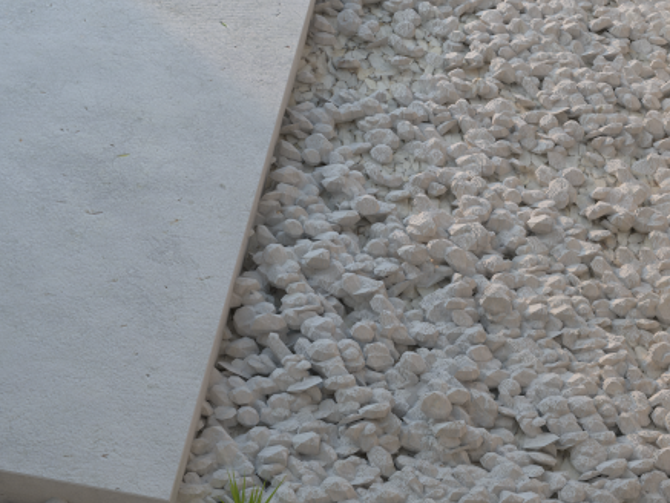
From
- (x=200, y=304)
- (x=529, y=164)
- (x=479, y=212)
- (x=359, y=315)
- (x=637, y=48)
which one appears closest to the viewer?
(x=200, y=304)

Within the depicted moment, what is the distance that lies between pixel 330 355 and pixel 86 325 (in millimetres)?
394

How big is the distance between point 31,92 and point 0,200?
0.29 meters

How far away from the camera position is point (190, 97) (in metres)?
2.60

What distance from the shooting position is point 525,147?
2.80 metres

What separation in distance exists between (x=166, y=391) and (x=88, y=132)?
61 cm

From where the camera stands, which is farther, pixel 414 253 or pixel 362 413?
pixel 414 253

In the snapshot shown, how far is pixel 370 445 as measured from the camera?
7.11 ft

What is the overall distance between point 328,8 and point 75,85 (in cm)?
69

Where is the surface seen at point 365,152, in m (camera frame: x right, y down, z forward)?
(0.06, -0.20, 2.73)

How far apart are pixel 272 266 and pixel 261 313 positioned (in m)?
0.11

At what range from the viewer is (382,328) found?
2.33 meters

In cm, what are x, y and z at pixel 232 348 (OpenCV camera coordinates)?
(-17, 16, 229)

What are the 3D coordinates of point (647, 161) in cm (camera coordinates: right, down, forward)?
(66, -19, 280)

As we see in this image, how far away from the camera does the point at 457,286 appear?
7.94 feet

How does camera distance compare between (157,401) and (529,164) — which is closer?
(157,401)

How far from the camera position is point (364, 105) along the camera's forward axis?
9.07 feet

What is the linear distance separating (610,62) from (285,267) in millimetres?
1056

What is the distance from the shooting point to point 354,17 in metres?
2.98

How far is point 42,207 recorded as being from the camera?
7.69 ft

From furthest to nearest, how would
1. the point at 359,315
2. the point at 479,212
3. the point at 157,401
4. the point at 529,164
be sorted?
the point at 529,164 → the point at 479,212 → the point at 359,315 → the point at 157,401

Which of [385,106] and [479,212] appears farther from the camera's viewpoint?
[385,106]

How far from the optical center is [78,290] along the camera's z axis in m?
2.22
